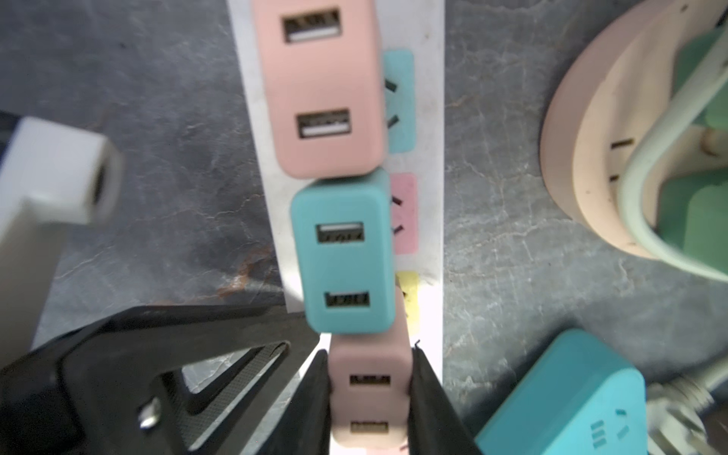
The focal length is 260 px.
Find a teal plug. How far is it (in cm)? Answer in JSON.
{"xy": [339, 209], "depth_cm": 6.6}
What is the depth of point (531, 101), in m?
0.124
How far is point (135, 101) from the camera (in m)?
0.131
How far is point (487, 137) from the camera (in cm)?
12.9
